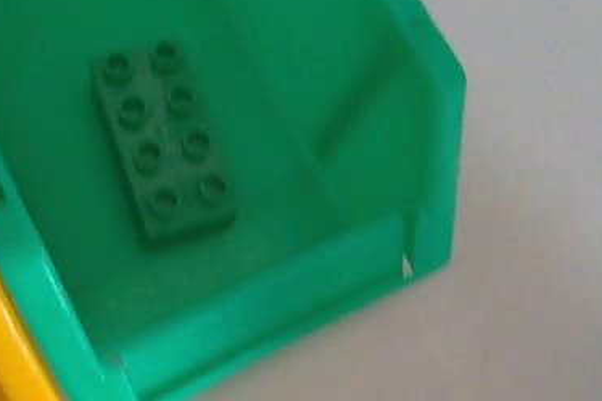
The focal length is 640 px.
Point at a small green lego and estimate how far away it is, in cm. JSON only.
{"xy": [147, 99], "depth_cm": 20.3}
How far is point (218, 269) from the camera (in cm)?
21.4
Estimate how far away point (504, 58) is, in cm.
25.6
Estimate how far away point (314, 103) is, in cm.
21.1
